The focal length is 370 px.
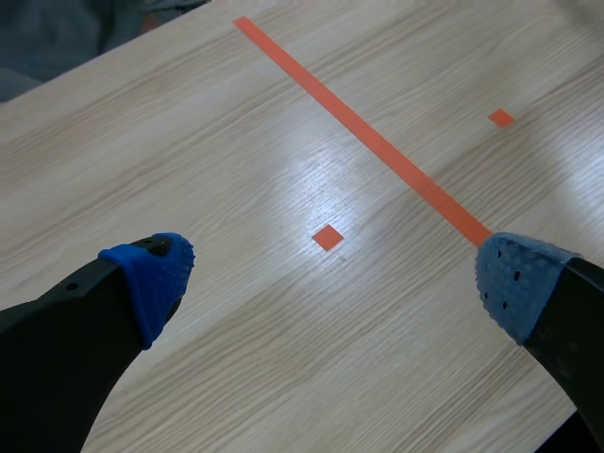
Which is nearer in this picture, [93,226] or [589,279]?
[589,279]

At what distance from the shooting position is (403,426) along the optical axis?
254mm

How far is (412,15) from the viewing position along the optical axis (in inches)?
17.63

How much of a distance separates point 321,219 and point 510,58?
0.284 meters

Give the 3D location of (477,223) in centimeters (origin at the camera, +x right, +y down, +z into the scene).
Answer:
(14.7, -0.9, 31.7)

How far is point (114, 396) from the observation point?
0.280m

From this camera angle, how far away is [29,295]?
0.326 metres

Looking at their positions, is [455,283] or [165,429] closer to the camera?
[165,429]

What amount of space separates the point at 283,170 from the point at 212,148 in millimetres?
81

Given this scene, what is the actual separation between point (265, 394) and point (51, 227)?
264mm

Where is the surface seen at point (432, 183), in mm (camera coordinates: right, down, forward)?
(117, -46, 339)

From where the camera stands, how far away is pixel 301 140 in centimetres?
37.5

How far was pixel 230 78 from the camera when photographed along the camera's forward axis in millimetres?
425

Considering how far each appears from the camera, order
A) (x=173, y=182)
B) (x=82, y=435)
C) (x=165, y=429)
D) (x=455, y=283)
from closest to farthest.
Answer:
(x=82, y=435), (x=165, y=429), (x=455, y=283), (x=173, y=182)

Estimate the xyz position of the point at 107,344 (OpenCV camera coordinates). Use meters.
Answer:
(-0.041, 0.023, 0.077)

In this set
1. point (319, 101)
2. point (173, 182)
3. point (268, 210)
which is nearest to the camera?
point (268, 210)

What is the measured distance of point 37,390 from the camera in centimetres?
6.1

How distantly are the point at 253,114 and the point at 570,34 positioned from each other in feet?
1.193

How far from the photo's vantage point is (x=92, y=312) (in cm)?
7.2

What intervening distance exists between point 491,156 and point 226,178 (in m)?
0.252

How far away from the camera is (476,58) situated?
1.330 feet

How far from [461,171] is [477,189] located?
0.90 inches

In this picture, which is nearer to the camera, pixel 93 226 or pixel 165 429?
pixel 165 429
